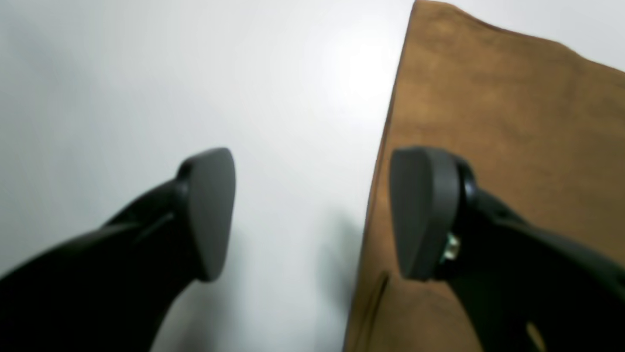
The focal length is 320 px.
depth of pixel (x=280, y=68)
A rough figure will do. Roughly 19cm from the viewpoint.
I'd like to know the distance between pixel (x=184, y=106) and pixel (x=146, y=168). A rough figure will do. Just about 4cm.
Compute the norm of the vector from pixel (x=560, y=12) to pixel (x=280, y=68). A rough figure will do. They're about 16cm apart.
